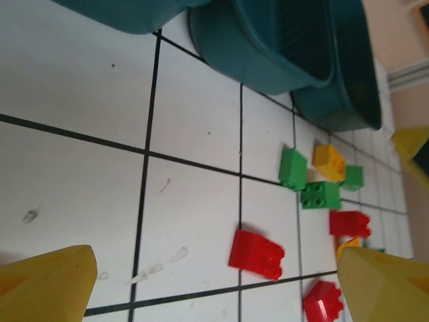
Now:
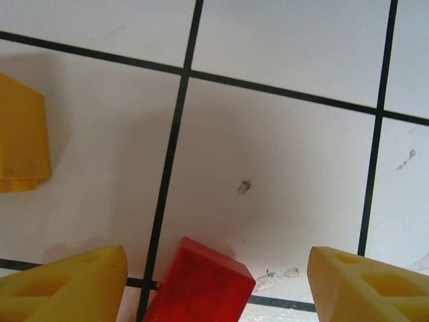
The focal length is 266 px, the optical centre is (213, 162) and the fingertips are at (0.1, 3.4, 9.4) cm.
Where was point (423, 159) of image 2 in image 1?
[176, 185]
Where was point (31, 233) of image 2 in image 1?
out of view
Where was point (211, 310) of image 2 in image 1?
out of view
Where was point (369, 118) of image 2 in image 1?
[139, 156]
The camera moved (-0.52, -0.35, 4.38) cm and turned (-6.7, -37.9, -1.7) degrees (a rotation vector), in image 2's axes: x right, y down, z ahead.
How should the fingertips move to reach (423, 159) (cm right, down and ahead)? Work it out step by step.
Match in image 1: (176, 185)
Lens distortion: small
With the camera's turn undone = (176, 185) rotated by (6.7, 37.9, 1.7) degrees = (366, 155)
Disparity in x = 366 − 423 = -57 px
Pixels from centre = 366 − 213 = 153 px
Depth = (focal length × move right − pixels from centre × move ahead) ÷ disparity = (266 × (-0.52) − 153 × 4.38) ÷ (-57) = (-138.32 − 670.14) ÷ (-57) = -808.46 ÷ (-57) = 14.2 cm
Right of the camera ≈ 11.4 cm
Down from the camera ≈ -0.1 cm
From the fingertips = (right, down, depth) − fingertips = (11.4, -0.1, 14.2) − (0.1, 3.4, 9.4) = (11.3, -3.5, 4.8) cm
Between the fingers? no
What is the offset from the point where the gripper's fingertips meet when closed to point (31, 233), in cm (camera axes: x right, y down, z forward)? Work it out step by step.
Match in image 1: out of view, so can't triangulate
Depth by eye ≈ 11.7 cm
Right of the camera = (x − centre x) × depth ÷ focal length = (31 − 213) × 11.7 ÷ 266 = -8.0 cm
Down from the camera = (y − centre y) × depth ÷ focal length = (233 − 162) × 11.7 ÷ 266 = 3.1 cm
From the fingertips = (right, down, depth) − fingertips = (-8.0, 3.1, 11.7) − (0.1, 3.4, 9.4) = (-8.1, -0.3, 2.3) cm
Between the fingers? no
